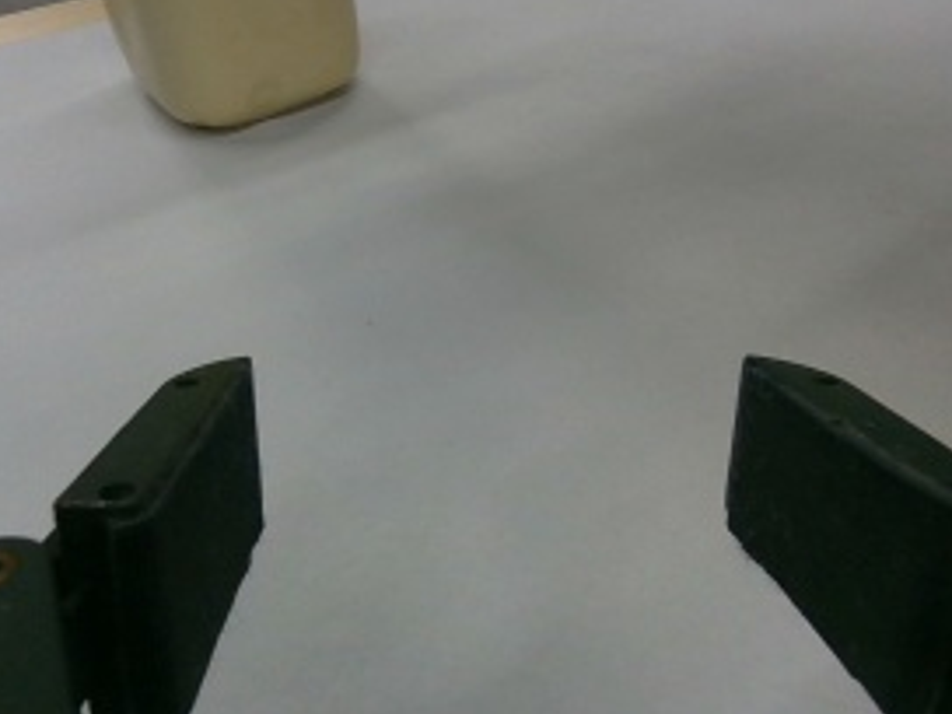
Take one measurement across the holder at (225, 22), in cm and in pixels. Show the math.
Physical size ≈ 8.9 cm
Edges: (117, 31), (355, 31)
Size in pixels = 355 - 117 = 238 px
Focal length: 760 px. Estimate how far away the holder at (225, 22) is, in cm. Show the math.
Depth = focal length × physical size / size in pixels = 760 × 8.9 / 238 = 28.4 cm
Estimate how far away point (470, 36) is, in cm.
35.6
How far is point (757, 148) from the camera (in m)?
0.286
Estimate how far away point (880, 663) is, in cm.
7.6
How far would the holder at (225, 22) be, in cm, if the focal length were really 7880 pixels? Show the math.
Depth = focal length × physical size / size in pixels = 7880 × 8.9 / 238 = 294.7 cm
